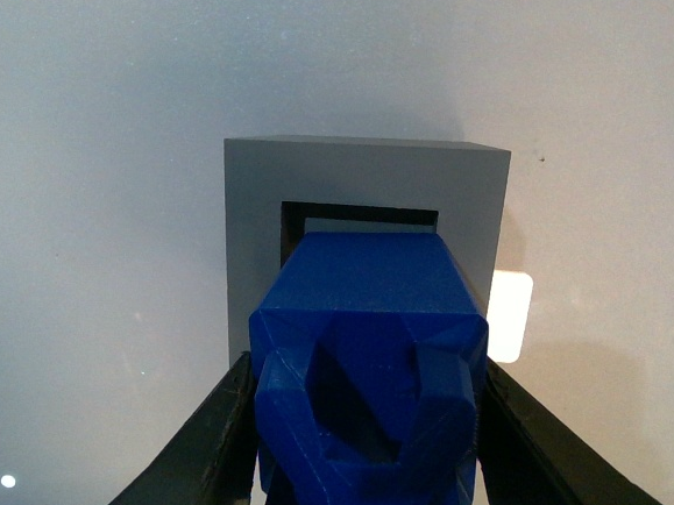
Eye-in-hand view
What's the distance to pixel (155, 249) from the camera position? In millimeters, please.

About 247 mm

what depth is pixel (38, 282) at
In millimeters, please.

About 260 mm

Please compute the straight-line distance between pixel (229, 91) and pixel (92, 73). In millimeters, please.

About 72 mm

